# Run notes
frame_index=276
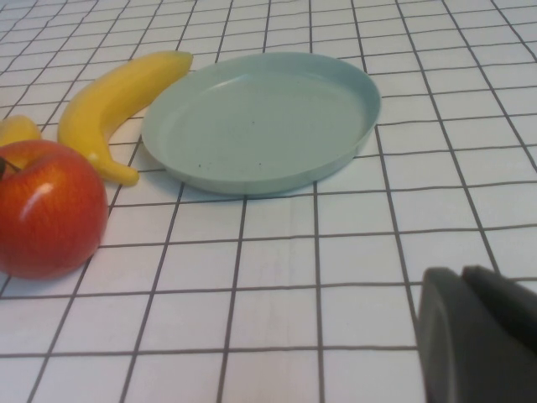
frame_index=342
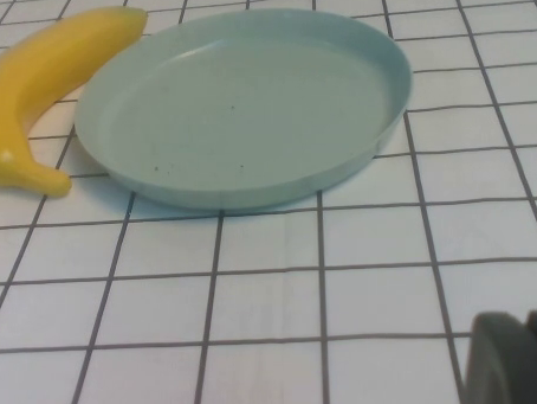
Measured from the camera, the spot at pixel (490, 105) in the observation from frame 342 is 393 mm away.
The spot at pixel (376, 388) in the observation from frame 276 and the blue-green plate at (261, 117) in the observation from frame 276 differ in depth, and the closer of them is the spot at pixel (376, 388) in the observation from frame 276.
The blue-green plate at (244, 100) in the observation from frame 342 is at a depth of 420 mm.
